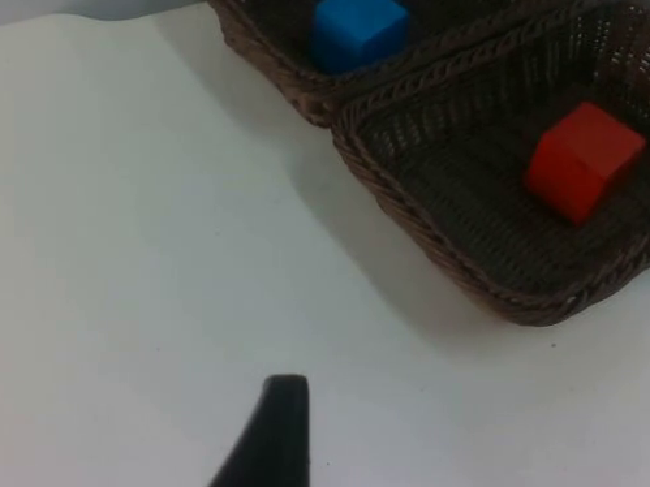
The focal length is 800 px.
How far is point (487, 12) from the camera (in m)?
0.673
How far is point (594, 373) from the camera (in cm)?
47.9
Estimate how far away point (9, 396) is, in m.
0.452
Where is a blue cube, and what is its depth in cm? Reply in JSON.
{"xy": [360, 25], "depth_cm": 57.1}
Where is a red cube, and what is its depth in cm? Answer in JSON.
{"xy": [581, 159], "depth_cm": 50.2}
